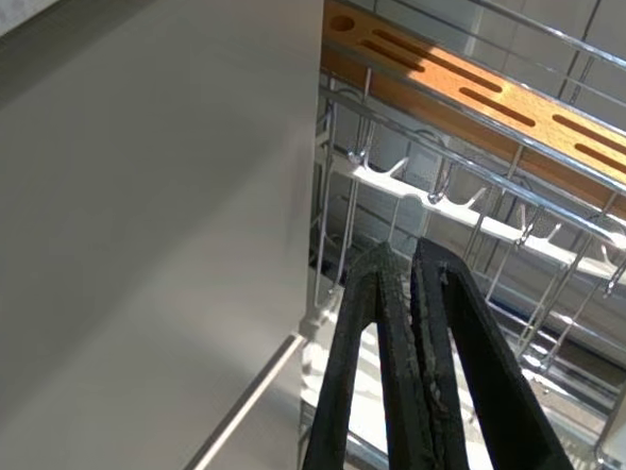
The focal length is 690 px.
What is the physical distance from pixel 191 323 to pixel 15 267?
0.139 metres

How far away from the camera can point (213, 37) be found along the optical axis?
25.1cm

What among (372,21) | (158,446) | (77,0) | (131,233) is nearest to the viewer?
(77,0)

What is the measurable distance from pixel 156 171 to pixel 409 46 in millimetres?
325

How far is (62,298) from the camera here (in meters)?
0.240

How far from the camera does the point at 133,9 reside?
0.686ft

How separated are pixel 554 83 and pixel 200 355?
1.552 feet

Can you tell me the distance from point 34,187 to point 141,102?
0.153 ft

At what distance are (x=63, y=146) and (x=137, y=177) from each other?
4.2cm

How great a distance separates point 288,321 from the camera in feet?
1.596

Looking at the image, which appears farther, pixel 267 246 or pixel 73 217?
pixel 267 246

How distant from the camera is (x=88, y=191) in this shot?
8.91 inches

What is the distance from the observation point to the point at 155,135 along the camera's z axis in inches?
9.66

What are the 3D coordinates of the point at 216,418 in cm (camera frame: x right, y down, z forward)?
(-6.4, 12.0, 44.1)

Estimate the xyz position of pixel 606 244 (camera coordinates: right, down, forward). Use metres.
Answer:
(0.214, 0.007, 0.490)

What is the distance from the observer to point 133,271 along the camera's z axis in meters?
0.273

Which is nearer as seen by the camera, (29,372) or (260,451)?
(29,372)

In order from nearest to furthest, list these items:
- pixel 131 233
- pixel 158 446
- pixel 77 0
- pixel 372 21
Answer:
pixel 77 0 → pixel 131 233 → pixel 158 446 → pixel 372 21

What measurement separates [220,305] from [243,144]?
0.326ft

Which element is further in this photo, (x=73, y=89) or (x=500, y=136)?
(x=500, y=136)

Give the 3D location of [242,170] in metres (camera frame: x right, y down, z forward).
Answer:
(-0.032, -0.029, 0.317)

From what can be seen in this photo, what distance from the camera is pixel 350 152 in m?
0.540

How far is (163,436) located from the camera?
37.5 centimetres
